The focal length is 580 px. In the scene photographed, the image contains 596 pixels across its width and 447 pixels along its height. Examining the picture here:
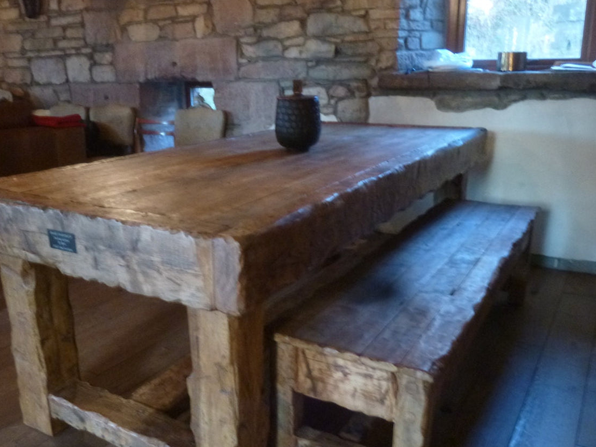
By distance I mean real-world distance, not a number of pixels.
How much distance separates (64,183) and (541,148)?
241cm

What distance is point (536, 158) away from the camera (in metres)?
3.05

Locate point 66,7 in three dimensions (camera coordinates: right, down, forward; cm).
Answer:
(-183, -171, 455)

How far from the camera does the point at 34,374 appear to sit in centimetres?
165

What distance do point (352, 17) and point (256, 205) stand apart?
7.82ft

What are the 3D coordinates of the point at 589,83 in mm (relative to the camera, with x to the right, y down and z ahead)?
(1377, -661, 2784)

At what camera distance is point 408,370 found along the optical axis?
1206 millimetres

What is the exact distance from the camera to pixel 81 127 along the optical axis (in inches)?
149

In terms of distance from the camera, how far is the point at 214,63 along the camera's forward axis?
3941 mm

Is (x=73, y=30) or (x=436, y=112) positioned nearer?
(x=436, y=112)

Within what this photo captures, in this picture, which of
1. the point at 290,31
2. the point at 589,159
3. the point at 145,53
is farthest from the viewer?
the point at 145,53

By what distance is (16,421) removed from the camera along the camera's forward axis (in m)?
1.75

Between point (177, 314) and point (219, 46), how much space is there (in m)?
2.10

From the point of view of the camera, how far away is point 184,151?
7.19 ft

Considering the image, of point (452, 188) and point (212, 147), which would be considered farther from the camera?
point (452, 188)

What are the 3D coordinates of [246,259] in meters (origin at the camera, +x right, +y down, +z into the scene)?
(-0.09, 0.07, 1.06)

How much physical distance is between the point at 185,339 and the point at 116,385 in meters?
0.40

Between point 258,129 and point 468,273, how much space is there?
2365 millimetres

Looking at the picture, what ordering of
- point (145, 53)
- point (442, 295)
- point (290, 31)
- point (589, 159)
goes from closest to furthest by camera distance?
point (442, 295), point (589, 159), point (290, 31), point (145, 53)

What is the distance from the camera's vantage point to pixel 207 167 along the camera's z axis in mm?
1836

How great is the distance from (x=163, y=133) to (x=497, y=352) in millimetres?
3085

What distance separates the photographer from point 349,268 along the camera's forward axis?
71.9 inches

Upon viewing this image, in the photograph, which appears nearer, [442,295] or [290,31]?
[442,295]
